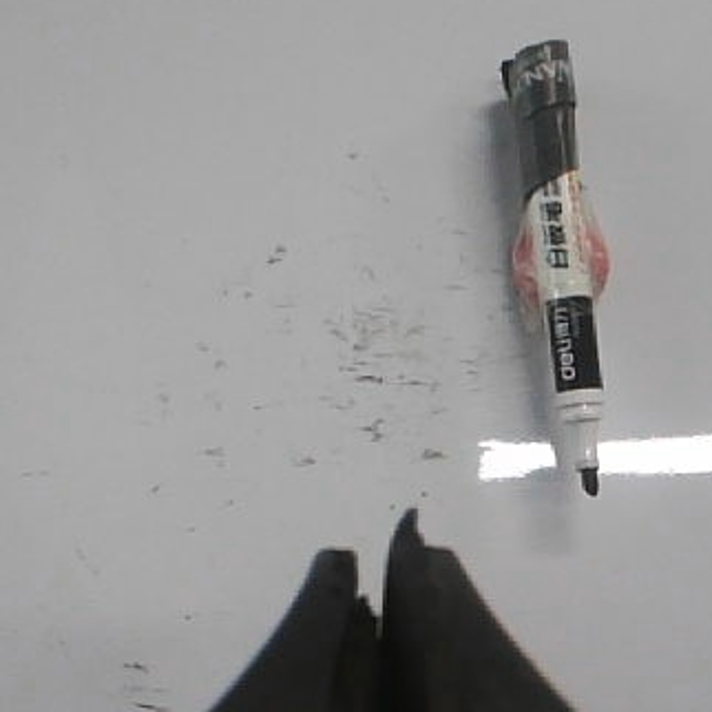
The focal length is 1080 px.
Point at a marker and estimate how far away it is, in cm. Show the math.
Pixel: (558, 253)
Endpoints: (548, 43), (571, 464)
Apparent size = √((571 - 548)² + (464 - 43)²) = 422 px
Physical size ≈ 12.9 cm
Distance from the camera = focal length · physical size / apparent size = 1080 · 12.9 / 422 = 33.0 cm
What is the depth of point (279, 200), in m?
0.356
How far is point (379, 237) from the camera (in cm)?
35.3
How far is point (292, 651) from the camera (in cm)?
9.9
